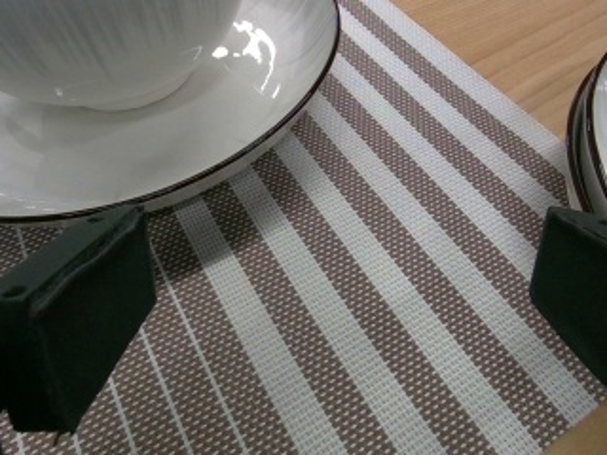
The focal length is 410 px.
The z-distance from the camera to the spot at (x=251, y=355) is 12.3 centimetres.
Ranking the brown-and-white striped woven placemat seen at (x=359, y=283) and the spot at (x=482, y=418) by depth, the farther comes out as the brown-and-white striped woven placemat seen at (x=359, y=283).
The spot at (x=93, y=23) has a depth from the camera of 10.6 centimetres.
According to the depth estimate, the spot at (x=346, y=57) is 19.5 centimetres from the camera.
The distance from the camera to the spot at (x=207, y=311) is 13.0 centimetres.
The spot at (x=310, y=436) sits 11.1 centimetres from the camera.
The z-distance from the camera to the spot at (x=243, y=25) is 19.7 centimetres.
